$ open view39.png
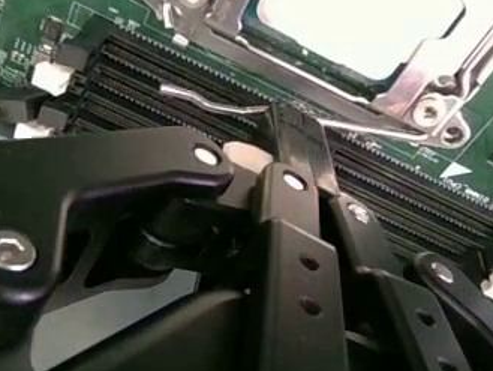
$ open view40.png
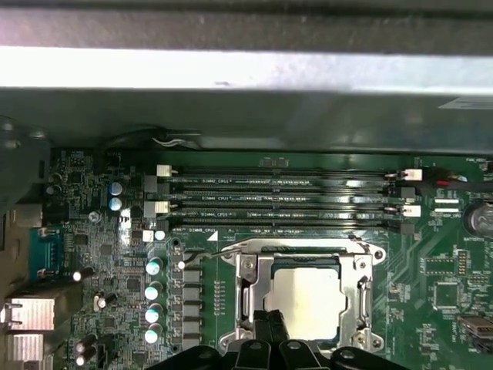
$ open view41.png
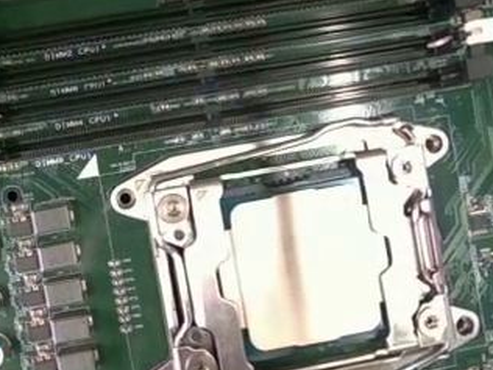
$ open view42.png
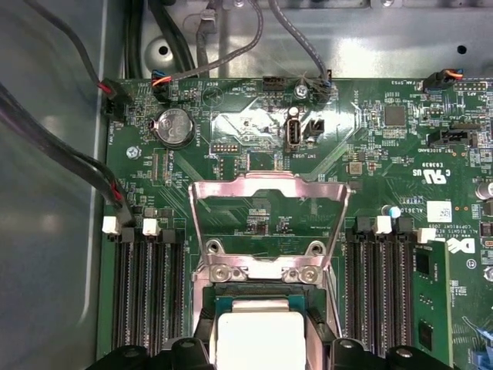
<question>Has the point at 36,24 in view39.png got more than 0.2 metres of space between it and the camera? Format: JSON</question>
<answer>{"result": false}</answer>
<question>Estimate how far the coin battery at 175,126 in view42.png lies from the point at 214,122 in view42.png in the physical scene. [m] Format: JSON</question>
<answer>{"result_m": 0.022}</answer>
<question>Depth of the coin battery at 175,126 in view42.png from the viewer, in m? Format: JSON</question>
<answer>{"result_m": 0.168}</answer>
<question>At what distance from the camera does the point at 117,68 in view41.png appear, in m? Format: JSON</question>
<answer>{"result_m": 0.175}</answer>
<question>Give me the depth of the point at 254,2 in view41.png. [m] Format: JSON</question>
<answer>{"result_m": 0.183}</answer>
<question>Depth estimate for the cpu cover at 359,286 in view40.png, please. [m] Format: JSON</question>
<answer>{"result_m": 0.185}</answer>
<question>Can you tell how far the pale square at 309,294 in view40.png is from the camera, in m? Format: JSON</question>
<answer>{"result_m": 0.182}</answer>
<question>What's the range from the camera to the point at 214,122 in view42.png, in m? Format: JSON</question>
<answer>{"result_m": 0.173}</answer>
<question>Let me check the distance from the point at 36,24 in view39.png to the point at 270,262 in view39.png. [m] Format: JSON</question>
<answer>{"result_m": 0.111}</answer>
